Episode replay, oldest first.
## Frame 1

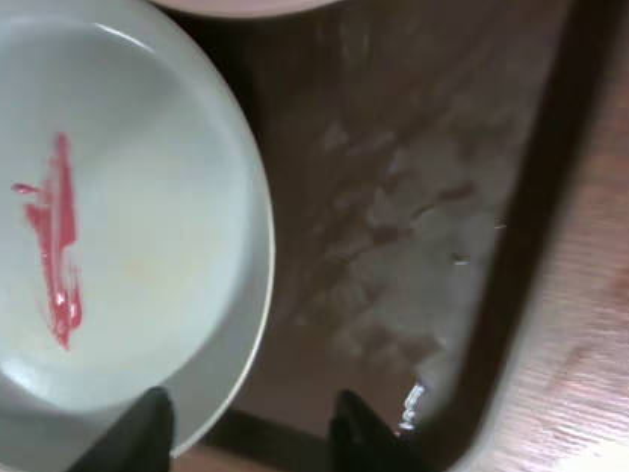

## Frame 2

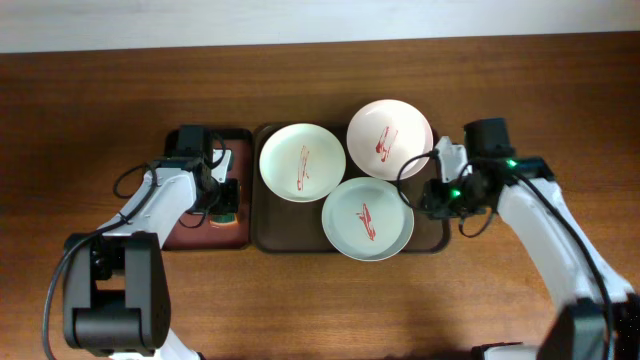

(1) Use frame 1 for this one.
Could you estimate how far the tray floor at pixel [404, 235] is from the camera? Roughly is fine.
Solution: 175 mm
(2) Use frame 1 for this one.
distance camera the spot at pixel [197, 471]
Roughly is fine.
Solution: 212 mm
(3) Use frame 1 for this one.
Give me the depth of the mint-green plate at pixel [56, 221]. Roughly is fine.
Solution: 188 mm
